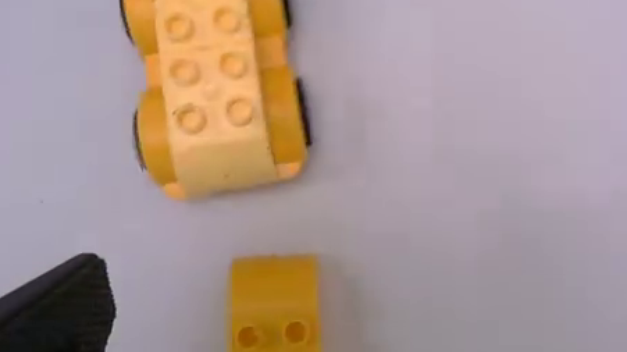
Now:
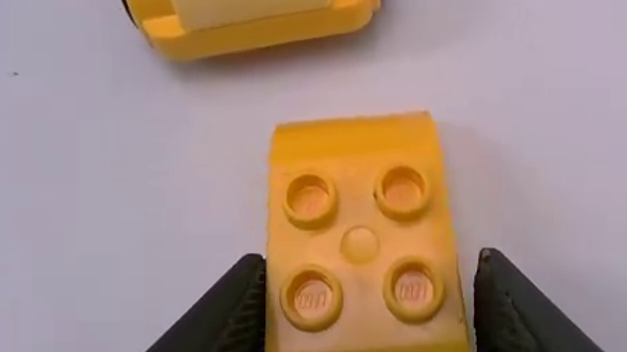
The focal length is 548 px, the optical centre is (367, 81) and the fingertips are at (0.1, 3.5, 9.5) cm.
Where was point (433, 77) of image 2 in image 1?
[337, 199]
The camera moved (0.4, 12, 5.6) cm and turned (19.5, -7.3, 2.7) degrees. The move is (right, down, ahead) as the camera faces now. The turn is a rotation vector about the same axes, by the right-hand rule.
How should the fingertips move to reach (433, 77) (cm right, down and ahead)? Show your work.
Same point in image 1: (337, 199)
Lens distortion: small
Without the rotation = (337, 199) rotated by (-19.5, 7.3, -2.7) degrees = (420, 419)
Disparity in y = 419 − 77 = 342 px
Pixels from centre = 419 − 81 = 338 px
Depth = (focal length × move down − pixels from centre × move ahead) / disparity = (548 × 12 − 338 × 5.6) / 342 = (6576 − 1892.8) / 342 = 4683.2 / 342 = 13.7 cm
Right of the camera = (x − centre x) × depth / focal length = (433 − 367) × 13.7 / 548 = 1.6 cm
Down from the camera = (y − centre y) × depth / focal length = (77 − 81) × 13.7 / 548 = -0.1 cm
Offset = (right, down, depth) − fingertips = (1.6, -0.1, 13.7) − (0.1, 3.5, 9.5) = (1.5, -3.6, 4.2) cm
If I closed now, would that point be between the fingertips? no
